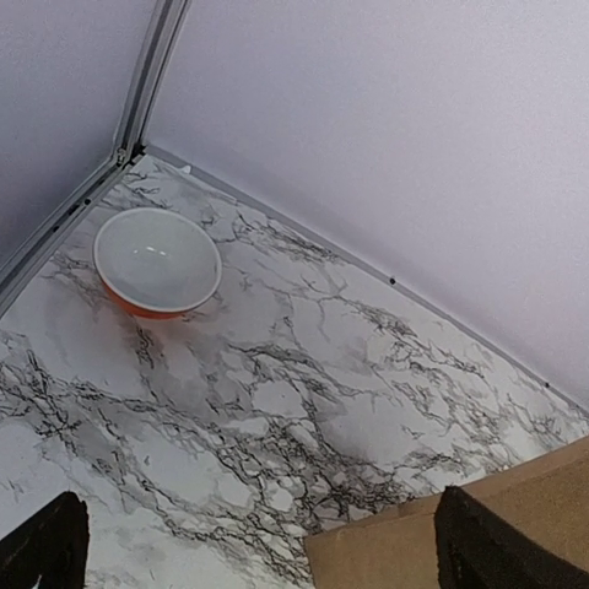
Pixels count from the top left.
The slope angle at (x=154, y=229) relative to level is 48 degrees.
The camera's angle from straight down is 46 degrees.
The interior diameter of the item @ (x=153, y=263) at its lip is 10.8 cm.
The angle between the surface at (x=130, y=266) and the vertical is 58 degrees.
